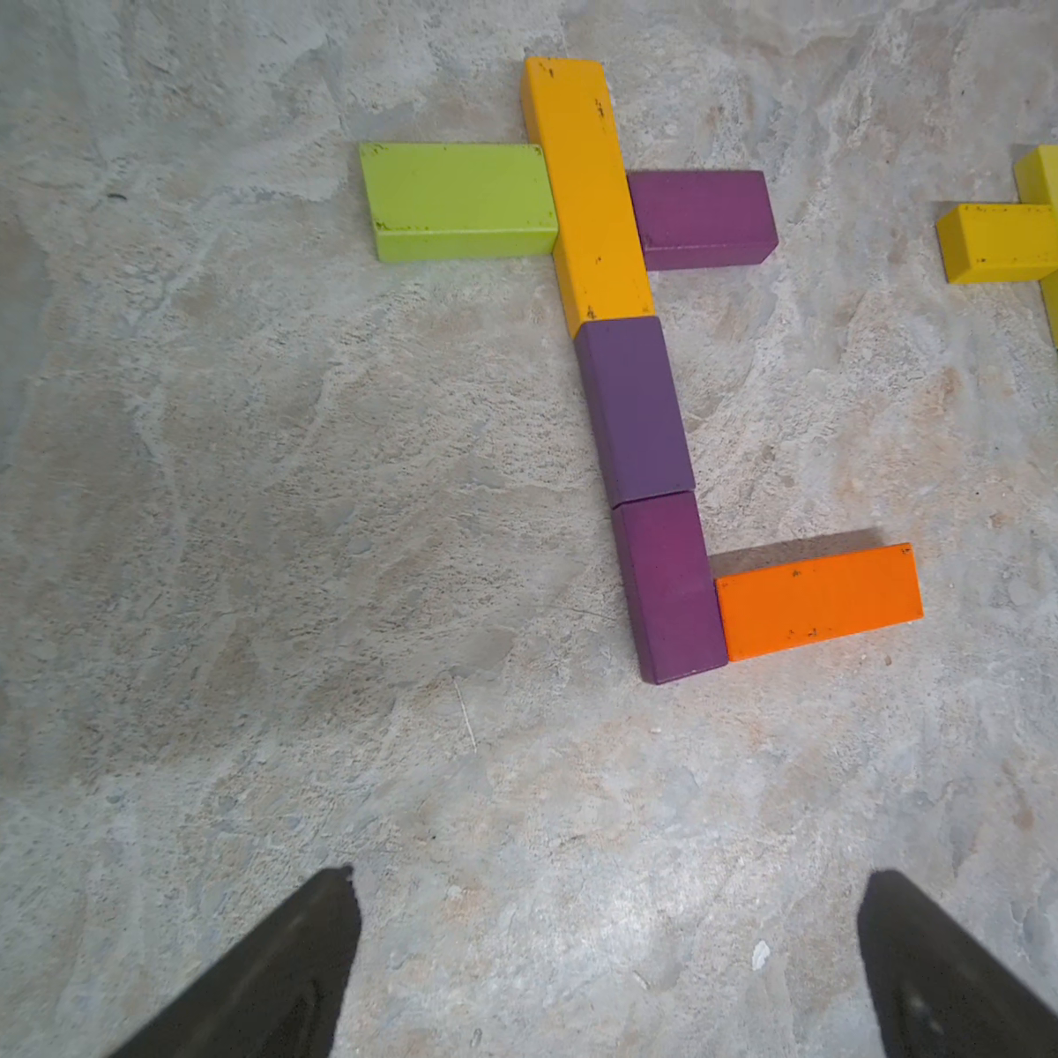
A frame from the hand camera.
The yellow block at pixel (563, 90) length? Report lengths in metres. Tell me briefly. Probably 0.087 meters.
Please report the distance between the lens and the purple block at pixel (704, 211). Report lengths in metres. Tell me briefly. That's 0.218 meters.
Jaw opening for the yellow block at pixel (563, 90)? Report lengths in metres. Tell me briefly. Best guess: 0.026 meters.
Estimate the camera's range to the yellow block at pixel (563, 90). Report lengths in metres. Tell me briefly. Roughly 0.205 meters from the viewpoint.
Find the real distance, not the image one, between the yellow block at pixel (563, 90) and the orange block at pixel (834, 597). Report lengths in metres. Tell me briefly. Straight line: 0.193 meters.
